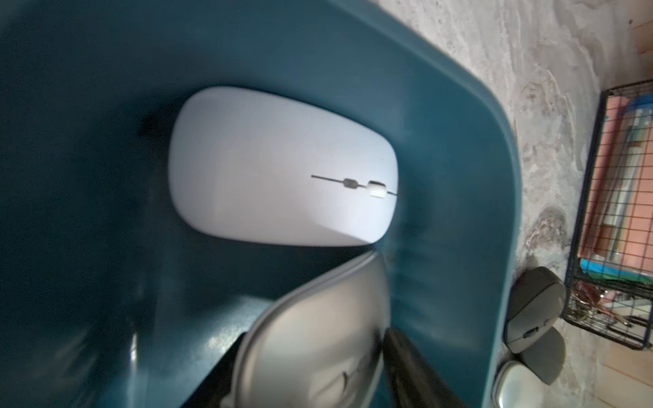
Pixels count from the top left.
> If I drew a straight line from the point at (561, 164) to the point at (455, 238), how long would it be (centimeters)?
Straight line: 27.5 centimeters.
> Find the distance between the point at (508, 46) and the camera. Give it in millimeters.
Around 196 millimeters.
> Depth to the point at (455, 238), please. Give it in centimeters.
That's 12.0 centimeters.
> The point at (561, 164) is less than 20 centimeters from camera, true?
Nope.
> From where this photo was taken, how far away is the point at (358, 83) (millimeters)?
It's about 82 millimeters away.
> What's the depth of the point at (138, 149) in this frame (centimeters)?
8.2 centimeters or so.
